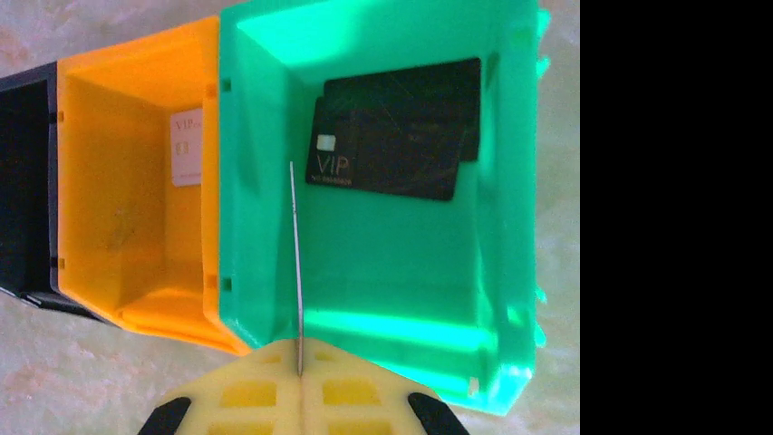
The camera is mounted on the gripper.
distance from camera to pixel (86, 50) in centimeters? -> approximately 31.9 centimeters
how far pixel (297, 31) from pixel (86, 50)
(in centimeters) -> approximately 25.9 centimeters
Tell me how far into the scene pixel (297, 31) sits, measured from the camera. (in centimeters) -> approximately 15.8 centimeters
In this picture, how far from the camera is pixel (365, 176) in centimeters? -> approximately 20.4 centimeters
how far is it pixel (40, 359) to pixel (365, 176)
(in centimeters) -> approximately 38.7 centimeters
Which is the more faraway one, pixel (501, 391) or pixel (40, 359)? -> pixel (40, 359)
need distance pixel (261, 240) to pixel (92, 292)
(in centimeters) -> approximately 12.9 centimeters
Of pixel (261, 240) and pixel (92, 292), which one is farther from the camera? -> pixel (92, 292)
